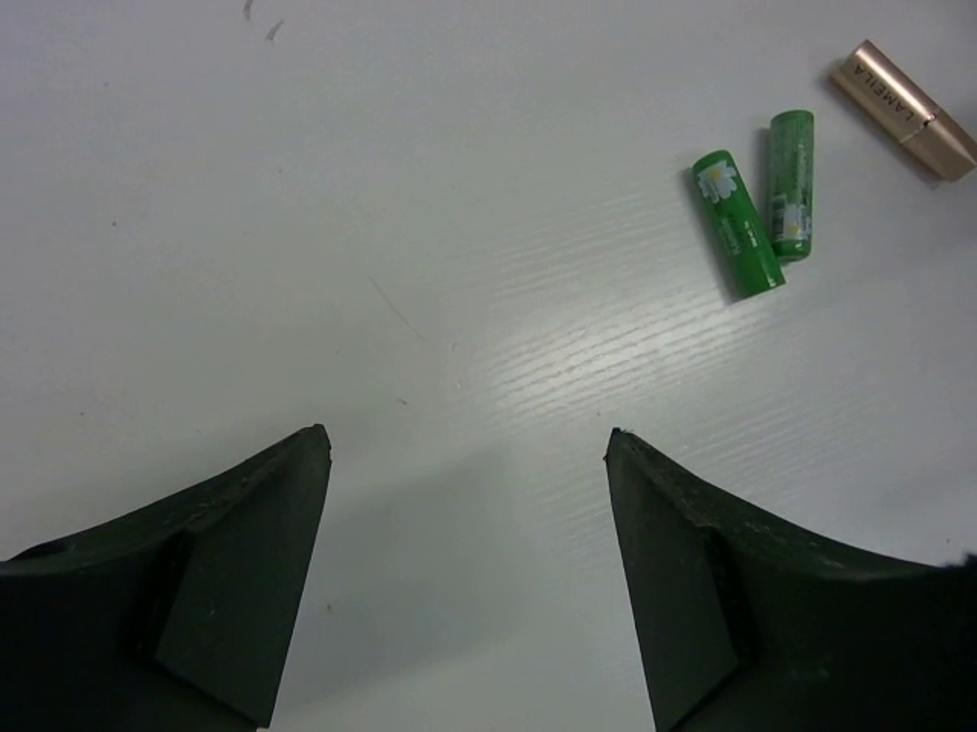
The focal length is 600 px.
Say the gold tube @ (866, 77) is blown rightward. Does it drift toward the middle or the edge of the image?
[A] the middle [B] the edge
B
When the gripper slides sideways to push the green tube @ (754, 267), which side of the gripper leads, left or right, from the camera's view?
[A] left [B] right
B
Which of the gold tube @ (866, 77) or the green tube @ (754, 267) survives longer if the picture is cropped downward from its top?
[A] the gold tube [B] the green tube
B
